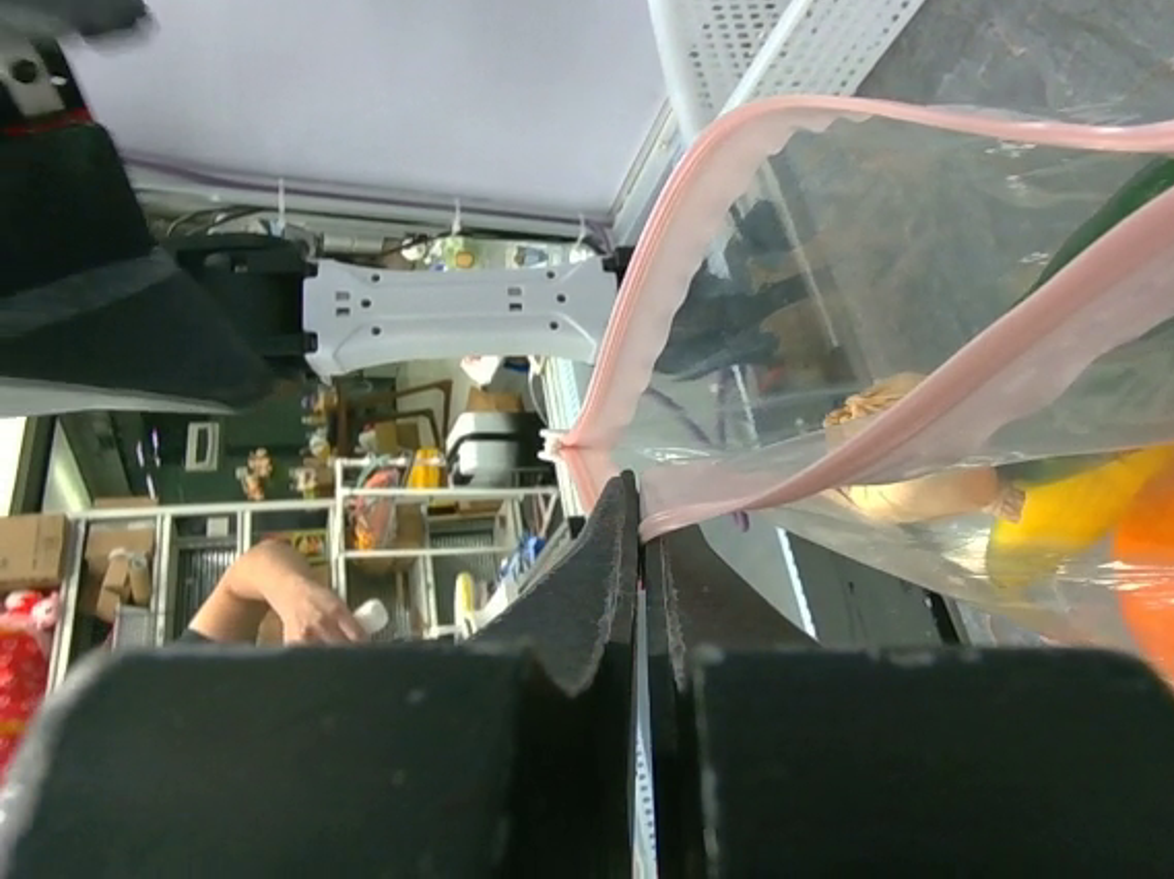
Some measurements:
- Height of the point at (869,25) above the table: 39 mm
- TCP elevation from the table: 293 mm
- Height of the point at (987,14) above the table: 0 mm
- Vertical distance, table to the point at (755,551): 0 mm
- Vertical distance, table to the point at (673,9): 95 mm
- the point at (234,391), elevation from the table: 365 mm
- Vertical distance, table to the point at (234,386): 365 mm
